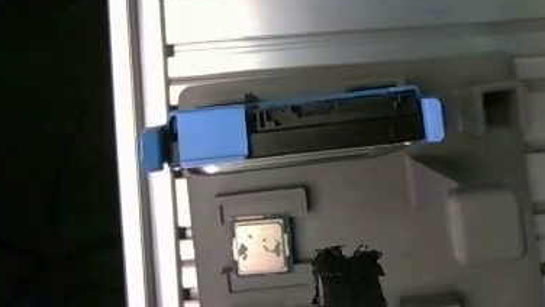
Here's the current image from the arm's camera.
Input: Planning a pinch grasp on the small square chip: how wide is it?
Output: 3.6 centimeters
Input: If I'm looking through this camera, how far away is the disk?
Output: 21.9 centimeters
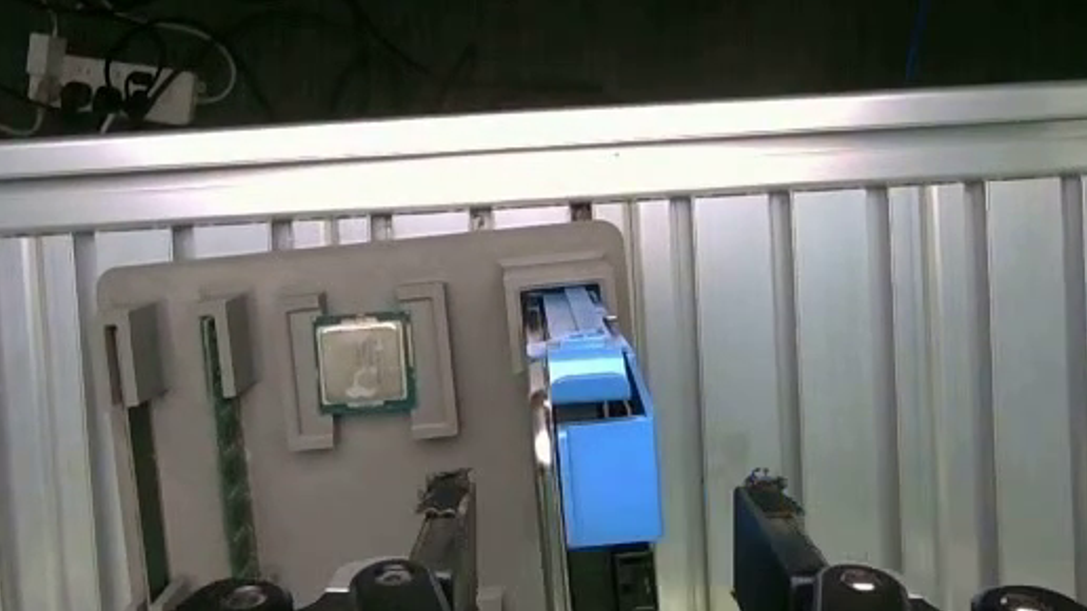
Input: Planning a pinch grasp on the processor chip: how wide is it?
Output: 3.6 centimeters
Input: If I'm looking through this camera, how far away is the grey parts tray?
Output: 32.4 centimeters
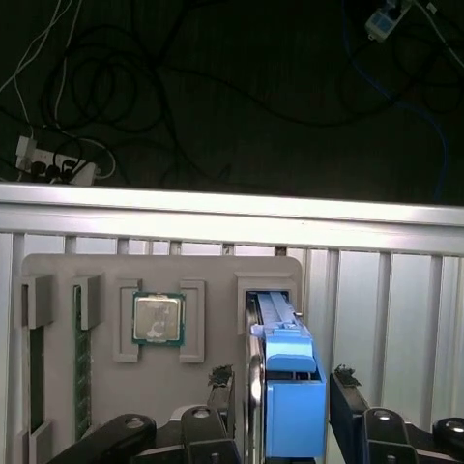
Input: If I'm looking through this camera, how far away is the processor chip?
Output: 26.8 centimeters
